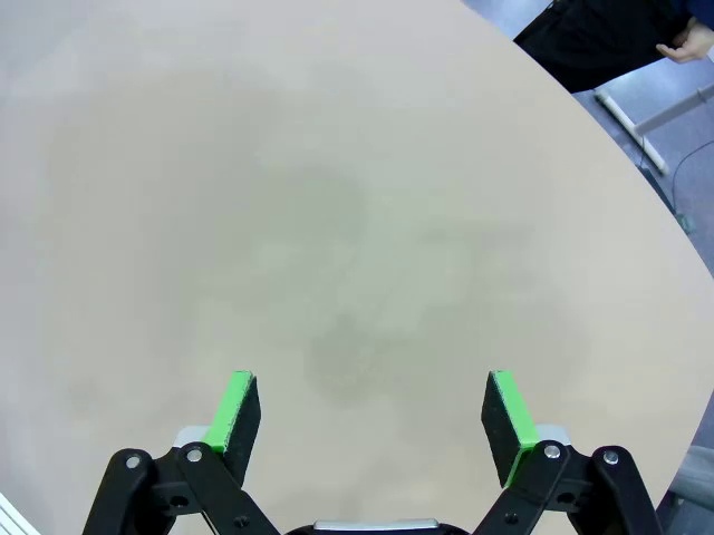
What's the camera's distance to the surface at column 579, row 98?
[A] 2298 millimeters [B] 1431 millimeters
B

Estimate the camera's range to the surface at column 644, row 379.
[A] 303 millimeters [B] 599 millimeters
A

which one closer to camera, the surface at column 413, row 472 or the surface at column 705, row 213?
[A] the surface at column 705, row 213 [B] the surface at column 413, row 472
B

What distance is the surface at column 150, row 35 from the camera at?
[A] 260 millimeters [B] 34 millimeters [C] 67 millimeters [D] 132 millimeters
A

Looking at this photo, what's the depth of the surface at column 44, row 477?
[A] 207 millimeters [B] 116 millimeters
A

